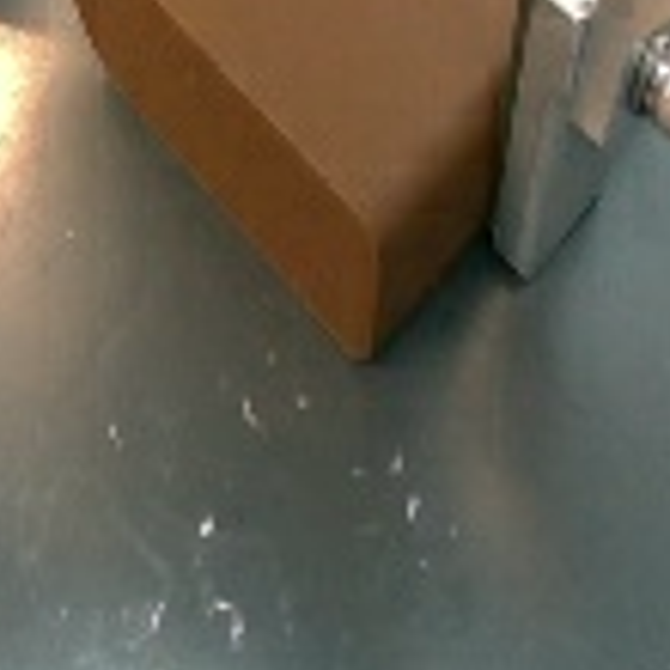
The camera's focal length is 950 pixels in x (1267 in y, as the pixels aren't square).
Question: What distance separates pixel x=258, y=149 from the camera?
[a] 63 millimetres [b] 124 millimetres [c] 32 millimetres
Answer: b

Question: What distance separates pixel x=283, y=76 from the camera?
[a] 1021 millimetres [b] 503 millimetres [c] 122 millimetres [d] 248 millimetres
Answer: c

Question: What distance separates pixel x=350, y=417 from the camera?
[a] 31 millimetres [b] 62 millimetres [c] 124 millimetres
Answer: c

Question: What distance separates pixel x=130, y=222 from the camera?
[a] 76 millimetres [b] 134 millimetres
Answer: b

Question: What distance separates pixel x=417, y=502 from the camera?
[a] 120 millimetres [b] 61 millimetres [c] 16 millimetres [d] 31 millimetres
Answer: a

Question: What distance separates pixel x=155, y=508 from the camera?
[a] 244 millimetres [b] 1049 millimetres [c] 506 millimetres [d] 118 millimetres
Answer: d

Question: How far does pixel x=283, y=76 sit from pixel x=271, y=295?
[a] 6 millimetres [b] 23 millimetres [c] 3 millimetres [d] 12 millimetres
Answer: b

